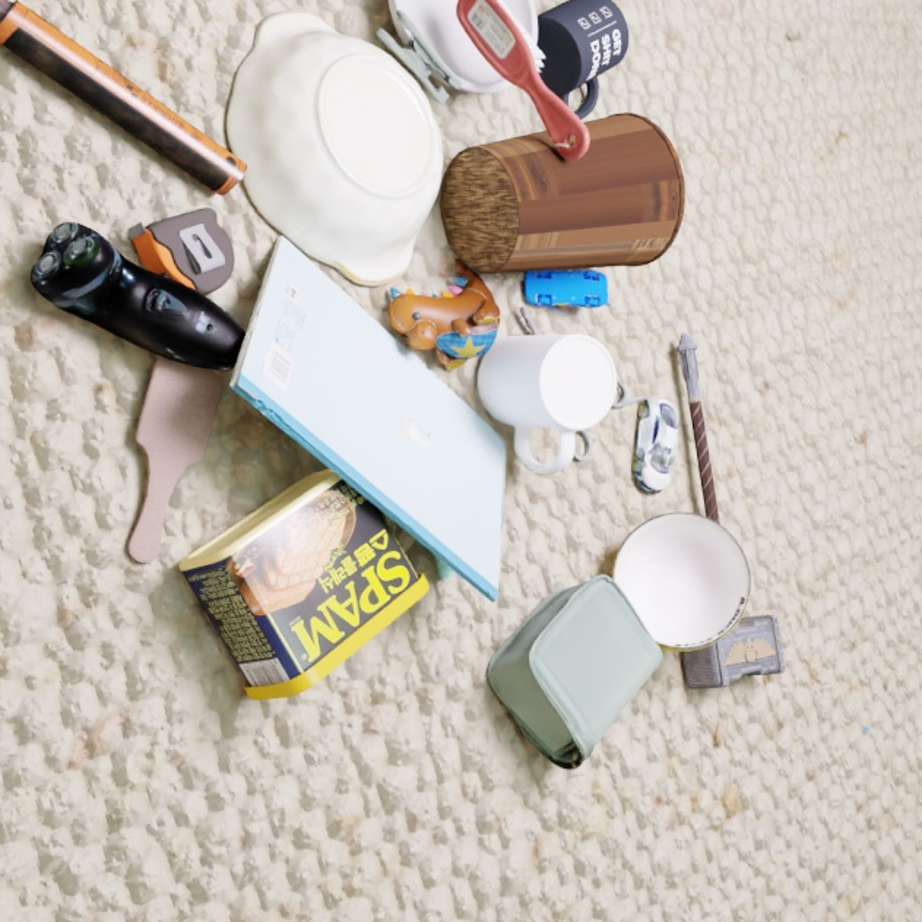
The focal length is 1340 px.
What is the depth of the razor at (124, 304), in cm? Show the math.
Opposite edges: (41, 251), (239, 351)
Physical size parallel to the image plane ≈ 14.2 cm
Size in pixels = √((239 − 41)² + (351 − 251)²) = 222 px
Distance = focal length × physical size / size in pixels = 1340 × 14.2 / 222 = 85.7 cm
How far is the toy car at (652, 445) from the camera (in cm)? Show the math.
Opposite edges: (660, 397), (650, 495)
Physical size parallel to the image plane ≈ 8.8 cm
Size in pixels = √((660 − 650)² + (495 − 397)²) = 99 px
Distance = focal length × physical size / size in pixels = 1340 × 8.8 / 99 = 119.1 cm
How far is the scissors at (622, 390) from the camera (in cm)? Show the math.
Opposite edges: (522, 305), (585, 459)
Physical size parallel to the image plane ≈ 14.5 cm
Size in pixels = √((585 − 522)² + (459 − 305)²) = 166 px
Distance = focal length × physical size / size in pixels = 1340 × 14.5 / 166 = 117.0 cm
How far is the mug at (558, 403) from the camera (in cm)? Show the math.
Opposite edges: (477, 397), (620, 397)
Physical size parallel to the image plane ≈ 11.4 cm
Size in pixels = 620 − 477 = 143 px
Distance = focal length × physical size / size in pixels = 1340 × 11.4 / 143 = 106.8 cm
